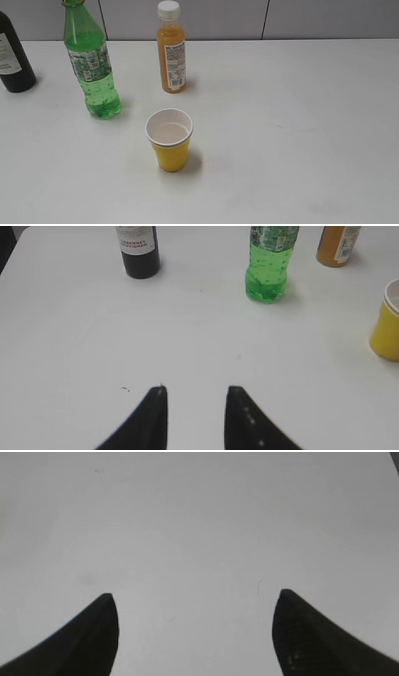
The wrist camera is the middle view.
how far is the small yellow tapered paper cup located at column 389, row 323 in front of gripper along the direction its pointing Around 27.2 cm forward.
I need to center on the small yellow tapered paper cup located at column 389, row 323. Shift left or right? It's right for the small yellow tapered paper cup located at column 389, row 323.
